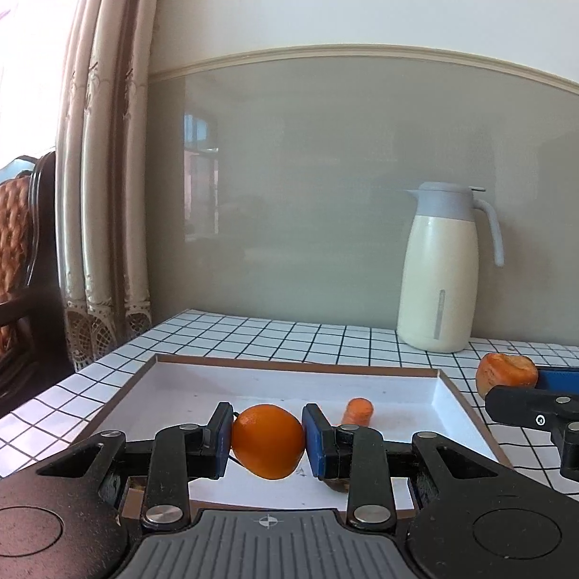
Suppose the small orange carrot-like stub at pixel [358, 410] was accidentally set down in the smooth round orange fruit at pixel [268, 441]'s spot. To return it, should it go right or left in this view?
Right
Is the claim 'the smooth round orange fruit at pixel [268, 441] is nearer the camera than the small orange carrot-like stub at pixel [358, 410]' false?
No
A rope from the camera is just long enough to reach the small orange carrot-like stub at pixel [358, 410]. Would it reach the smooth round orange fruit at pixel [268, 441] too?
Yes
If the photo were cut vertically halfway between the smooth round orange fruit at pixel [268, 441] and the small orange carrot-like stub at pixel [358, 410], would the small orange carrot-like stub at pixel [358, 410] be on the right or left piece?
Right
